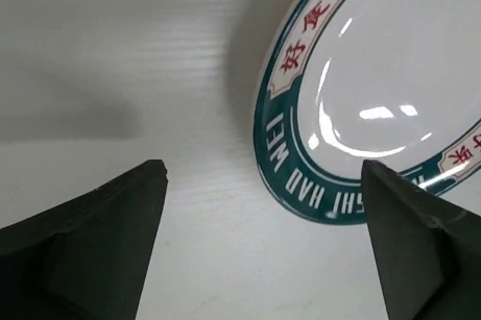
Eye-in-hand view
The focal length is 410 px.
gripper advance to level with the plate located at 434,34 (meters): 0.058
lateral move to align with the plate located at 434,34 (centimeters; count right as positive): 7.4
